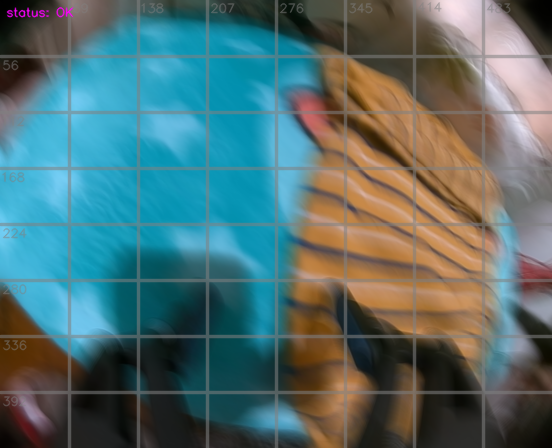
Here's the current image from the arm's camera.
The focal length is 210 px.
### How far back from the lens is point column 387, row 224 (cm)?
Estimated at 16.4 cm.

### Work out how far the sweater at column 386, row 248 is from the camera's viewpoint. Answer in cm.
Close to 15.6 cm.

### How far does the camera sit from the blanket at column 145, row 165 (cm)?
The blanket at column 145, row 165 sits about 12.6 cm away.

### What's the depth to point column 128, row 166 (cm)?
Around 12.2 cm.

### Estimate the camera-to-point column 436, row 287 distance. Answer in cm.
Somewhere near 15.4 cm.

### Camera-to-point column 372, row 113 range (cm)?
The depth is 17.5 cm.

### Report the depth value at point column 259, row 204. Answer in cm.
Looks like 14.2 cm.

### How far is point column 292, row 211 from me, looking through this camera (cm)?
Close to 14.7 cm.

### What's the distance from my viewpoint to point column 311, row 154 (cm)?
I'd estimate 16.5 cm.

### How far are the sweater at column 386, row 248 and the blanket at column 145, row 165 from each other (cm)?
Somewhere around 19.6 cm.

